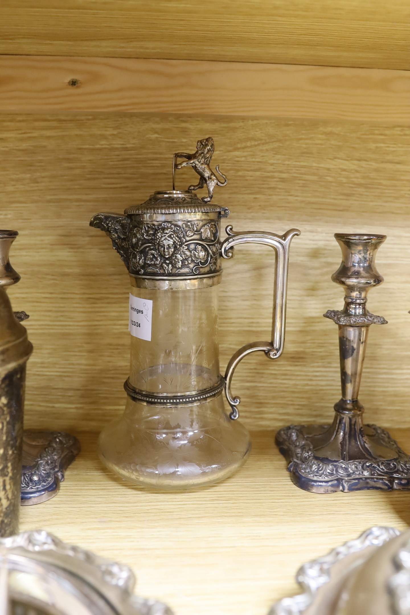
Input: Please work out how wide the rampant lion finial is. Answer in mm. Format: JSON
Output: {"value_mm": 37}
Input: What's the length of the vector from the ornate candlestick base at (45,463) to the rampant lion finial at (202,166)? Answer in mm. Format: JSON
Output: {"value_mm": 274}
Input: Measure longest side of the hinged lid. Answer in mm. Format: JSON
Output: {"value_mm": 79}
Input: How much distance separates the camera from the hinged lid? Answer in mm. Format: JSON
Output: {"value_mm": 640}
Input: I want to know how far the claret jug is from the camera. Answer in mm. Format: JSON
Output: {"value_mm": 674}
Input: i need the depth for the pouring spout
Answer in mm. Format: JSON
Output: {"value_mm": 664}
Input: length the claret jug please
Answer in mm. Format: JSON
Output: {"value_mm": 282}
